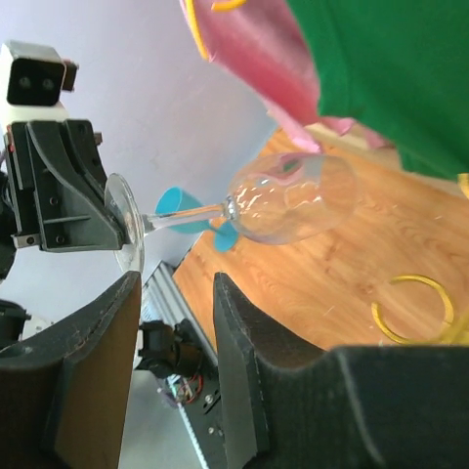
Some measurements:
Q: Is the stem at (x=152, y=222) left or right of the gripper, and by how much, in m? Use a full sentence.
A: With respect to the gripper tips, the lateral displacement of the stem at (x=152, y=222) is 0.019 m left.
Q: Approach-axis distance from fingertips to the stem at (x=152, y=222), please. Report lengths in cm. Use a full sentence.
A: The forward offset of the stem at (x=152, y=222) from the gripper's fingertips along the gripper's pointing direction is 8.2 cm.
